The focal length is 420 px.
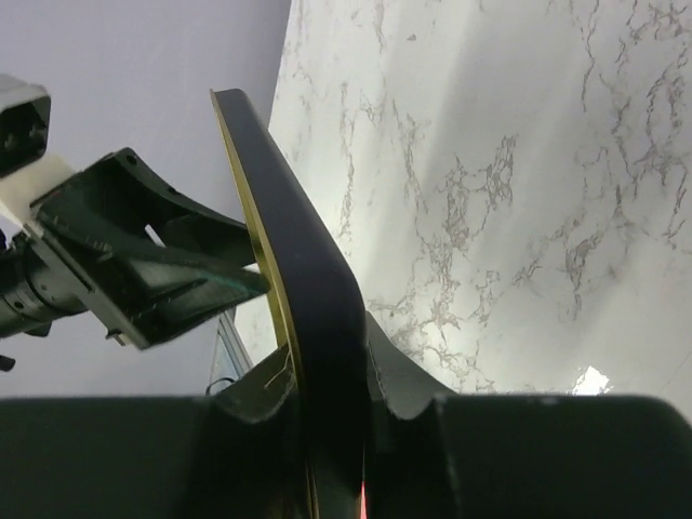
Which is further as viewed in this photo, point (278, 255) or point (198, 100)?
point (198, 100)

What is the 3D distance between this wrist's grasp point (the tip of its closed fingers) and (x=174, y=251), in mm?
133

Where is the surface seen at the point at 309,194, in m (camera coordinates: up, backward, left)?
(0.085, -0.541, 0.044)

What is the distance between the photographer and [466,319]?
1.072 feet

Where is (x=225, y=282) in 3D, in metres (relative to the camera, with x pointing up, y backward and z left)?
(-0.013, -0.243, 0.068)

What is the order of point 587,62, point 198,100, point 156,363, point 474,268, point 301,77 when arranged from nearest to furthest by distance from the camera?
point 587,62 < point 474,268 < point 301,77 < point 198,100 < point 156,363

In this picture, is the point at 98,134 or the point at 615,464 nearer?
the point at 615,464

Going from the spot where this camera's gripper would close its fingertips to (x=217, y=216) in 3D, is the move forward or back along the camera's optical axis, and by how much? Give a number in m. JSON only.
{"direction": "forward", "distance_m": 0.132}

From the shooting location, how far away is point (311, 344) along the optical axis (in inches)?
3.40

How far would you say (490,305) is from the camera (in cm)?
30.8

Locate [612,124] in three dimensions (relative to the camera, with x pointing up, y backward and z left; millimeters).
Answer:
(76, -235, -151)

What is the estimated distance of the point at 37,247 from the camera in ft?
0.738

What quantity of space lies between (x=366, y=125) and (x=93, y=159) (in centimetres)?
42.2

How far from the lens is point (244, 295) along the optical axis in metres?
0.248

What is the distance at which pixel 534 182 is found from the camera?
276 mm

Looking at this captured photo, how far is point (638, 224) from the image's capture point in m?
0.225

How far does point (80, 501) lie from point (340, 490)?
0.270 ft

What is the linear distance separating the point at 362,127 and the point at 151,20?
35.2 cm

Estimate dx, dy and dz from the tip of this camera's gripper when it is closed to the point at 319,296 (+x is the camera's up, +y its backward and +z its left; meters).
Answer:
(0.013, 0.060, 0.003)

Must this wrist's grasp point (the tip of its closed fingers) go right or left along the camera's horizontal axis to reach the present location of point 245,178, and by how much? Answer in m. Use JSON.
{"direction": "left", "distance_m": 0.026}

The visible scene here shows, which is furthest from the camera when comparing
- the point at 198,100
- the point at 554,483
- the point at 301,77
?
the point at 198,100

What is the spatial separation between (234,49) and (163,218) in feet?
1.479

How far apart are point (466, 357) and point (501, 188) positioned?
130 mm

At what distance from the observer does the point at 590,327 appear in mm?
247

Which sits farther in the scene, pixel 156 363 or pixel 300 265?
pixel 156 363

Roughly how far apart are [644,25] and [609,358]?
18.1 centimetres

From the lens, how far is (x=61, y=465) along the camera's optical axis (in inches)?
1.22
